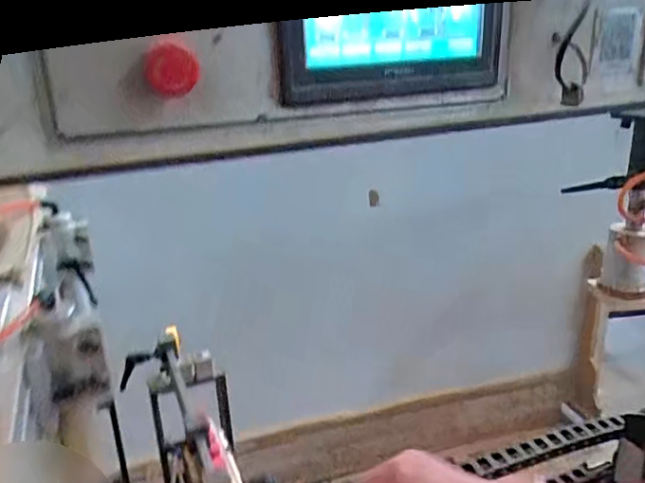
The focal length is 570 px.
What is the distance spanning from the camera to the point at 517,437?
6.568 feet

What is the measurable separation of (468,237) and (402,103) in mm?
1103

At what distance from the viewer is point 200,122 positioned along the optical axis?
1.326 ft

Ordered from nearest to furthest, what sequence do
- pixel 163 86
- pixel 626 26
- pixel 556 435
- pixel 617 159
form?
1. pixel 163 86
2. pixel 626 26
3. pixel 617 159
4. pixel 556 435

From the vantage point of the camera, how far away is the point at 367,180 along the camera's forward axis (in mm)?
1215

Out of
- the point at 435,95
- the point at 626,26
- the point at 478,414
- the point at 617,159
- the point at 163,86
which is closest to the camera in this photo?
the point at 163,86

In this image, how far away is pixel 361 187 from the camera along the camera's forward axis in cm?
125.7

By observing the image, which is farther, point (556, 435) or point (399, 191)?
point (556, 435)

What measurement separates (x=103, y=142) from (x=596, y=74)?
487 mm

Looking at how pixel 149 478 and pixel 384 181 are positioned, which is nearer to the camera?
pixel 149 478

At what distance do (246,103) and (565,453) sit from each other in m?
1.542

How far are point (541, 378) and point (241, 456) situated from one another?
3.620ft

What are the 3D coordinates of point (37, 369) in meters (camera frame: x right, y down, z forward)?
(-0.231, 0.104, 0.463)

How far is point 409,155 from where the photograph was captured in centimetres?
104.5

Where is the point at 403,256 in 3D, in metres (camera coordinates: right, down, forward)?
(0.219, 0.040, 1.544)

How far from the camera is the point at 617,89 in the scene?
64.0cm

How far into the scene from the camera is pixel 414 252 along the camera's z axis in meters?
1.550

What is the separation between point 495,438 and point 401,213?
1063mm

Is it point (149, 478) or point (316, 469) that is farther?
point (316, 469)

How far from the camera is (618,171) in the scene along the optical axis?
1.207 meters

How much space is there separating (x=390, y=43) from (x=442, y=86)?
0.063m

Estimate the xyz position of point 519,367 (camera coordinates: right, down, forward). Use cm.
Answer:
(69.9, 45.0, 202.9)

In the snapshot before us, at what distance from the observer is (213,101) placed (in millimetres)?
401
